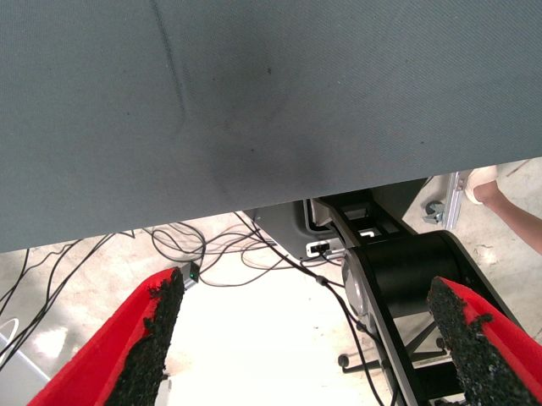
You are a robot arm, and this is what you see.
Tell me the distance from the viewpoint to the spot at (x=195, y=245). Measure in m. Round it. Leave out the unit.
1.36
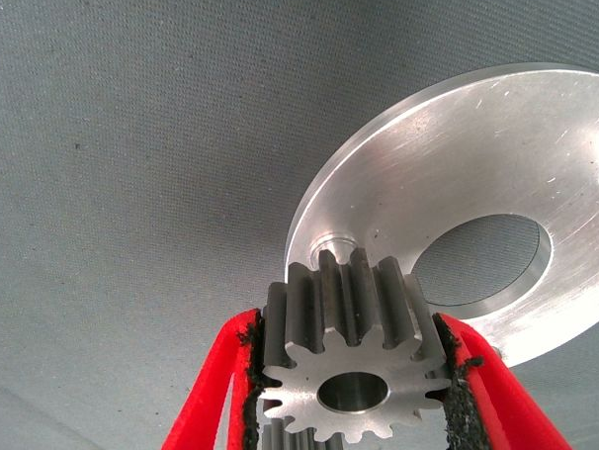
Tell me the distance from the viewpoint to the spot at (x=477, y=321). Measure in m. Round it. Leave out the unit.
0.15
